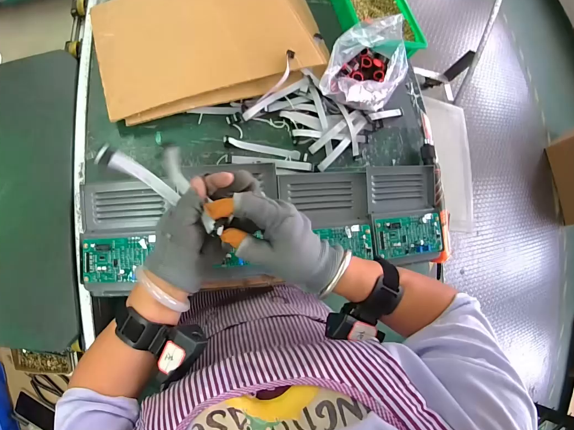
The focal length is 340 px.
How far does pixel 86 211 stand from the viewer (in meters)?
0.455

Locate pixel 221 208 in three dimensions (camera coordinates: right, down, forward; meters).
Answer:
(-0.061, -0.006, 0.309)

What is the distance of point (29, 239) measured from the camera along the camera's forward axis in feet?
1.525

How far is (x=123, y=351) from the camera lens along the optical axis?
0.295 m

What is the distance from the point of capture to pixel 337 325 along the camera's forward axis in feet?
1.135

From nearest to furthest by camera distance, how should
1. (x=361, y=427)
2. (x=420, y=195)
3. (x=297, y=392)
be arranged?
1. (x=361, y=427)
2. (x=297, y=392)
3. (x=420, y=195)

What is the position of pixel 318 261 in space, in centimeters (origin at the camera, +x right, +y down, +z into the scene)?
(3.0, 4.4, 31.9)

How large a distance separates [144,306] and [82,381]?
117mm

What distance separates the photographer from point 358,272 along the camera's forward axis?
0.338 m

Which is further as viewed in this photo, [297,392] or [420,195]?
[420,195]

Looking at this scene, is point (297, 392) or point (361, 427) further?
point (297, 392)

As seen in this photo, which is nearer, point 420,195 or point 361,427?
point 361,427

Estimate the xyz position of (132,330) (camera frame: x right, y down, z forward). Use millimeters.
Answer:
(-149, 117, 296)

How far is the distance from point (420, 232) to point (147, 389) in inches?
19.04

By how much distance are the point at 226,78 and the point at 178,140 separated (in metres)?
0.137

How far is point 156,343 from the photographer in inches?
12.09

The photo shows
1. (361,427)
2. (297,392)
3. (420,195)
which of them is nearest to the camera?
(361,427)

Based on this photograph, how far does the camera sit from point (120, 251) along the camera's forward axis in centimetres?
44.0

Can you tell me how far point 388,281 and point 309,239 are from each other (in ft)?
0.335

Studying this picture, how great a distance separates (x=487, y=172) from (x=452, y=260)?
0.617m

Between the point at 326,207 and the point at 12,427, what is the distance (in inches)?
31.21

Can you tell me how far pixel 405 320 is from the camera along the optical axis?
1.152 ft

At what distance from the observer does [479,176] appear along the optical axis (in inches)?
68.15
